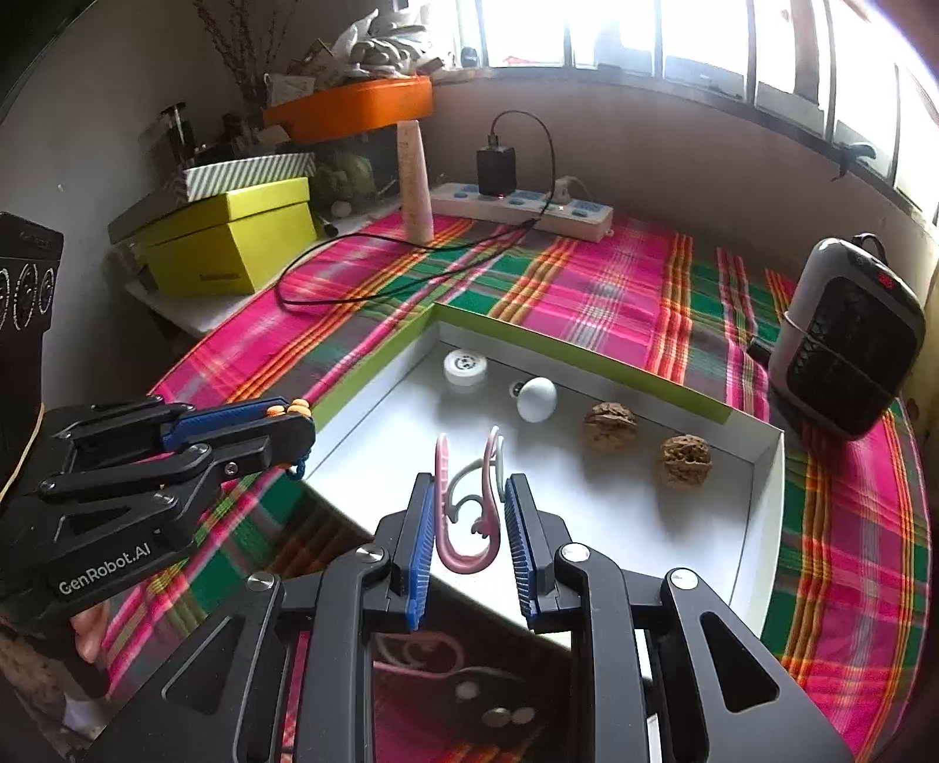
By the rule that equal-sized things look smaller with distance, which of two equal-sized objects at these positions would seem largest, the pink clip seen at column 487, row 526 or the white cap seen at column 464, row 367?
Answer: the pink clip
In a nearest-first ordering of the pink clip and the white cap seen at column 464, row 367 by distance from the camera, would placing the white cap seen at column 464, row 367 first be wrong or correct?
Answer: wrong
